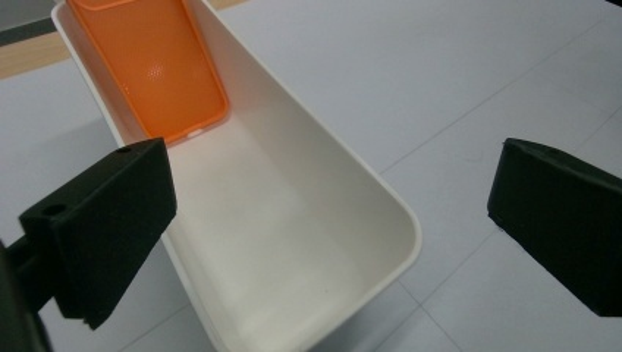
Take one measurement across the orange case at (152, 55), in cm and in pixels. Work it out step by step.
Physical size ~ 7.4 cm
Edges: (114, 78), (196, 29)
Size in pixels = sqrt((196 - 114)**2 + (78 - 29)**2) = 96 px
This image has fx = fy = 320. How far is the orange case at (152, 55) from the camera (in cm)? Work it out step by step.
Distance = focal length * physical size / size in pixels = 320 * 7.4 / 96 = 24.7 cm
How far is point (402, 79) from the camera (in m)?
0.341
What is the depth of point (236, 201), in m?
0.247
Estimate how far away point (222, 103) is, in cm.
28.5
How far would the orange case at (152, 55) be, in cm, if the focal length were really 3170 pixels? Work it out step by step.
Distance = focal length * physical size / size in pixels = 3170 * 7.4 / 96 = 244.4 cm
